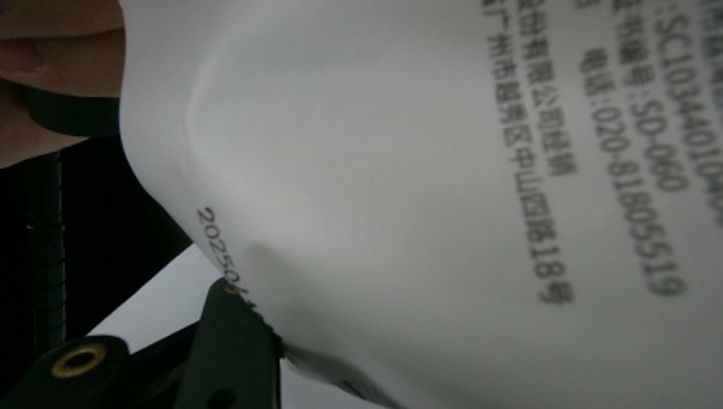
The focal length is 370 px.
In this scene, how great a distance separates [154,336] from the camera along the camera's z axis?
0.288 m

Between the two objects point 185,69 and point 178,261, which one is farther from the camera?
point 178,261

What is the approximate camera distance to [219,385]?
6.5cm

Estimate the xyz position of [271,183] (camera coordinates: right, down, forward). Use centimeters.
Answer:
(-1.7, -0.4, 7.2)

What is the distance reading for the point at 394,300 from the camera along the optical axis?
6.4 centimetres

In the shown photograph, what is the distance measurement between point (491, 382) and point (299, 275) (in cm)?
3.8

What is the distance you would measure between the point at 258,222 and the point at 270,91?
0.085 feet

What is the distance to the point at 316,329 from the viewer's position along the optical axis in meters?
0.073

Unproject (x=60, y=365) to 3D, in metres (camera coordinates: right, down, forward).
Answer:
(-0.056, 0.030, 0.068)

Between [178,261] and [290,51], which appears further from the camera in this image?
[178,261]

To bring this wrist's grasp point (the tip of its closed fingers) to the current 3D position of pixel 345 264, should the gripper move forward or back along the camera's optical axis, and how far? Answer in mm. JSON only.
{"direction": "back", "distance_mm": 46}

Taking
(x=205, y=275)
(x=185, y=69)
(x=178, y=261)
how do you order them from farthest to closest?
(x=178, y=261)
(x=205, y=275)
(x=185, y=69)

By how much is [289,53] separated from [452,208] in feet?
0.140

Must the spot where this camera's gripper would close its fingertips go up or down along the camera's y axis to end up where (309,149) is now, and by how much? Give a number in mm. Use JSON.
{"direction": "up", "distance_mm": 19}

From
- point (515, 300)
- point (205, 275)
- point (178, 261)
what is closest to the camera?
point (515, 300)

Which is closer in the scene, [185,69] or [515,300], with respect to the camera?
[515,300]

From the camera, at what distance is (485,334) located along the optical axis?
59 mm

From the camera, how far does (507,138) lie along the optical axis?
0.058m

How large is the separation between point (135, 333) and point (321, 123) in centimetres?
32.0

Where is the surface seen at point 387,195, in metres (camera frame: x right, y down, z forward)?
(0.005, -0.002, 0.064)

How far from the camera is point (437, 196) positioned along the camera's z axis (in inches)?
2.39

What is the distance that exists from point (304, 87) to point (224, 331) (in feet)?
0.170

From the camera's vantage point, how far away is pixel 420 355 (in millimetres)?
65

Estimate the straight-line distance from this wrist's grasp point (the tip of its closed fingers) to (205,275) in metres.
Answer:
0.254

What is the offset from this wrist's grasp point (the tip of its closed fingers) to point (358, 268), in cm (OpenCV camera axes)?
(-0.9, 0.3, -4.7)

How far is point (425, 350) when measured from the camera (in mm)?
64
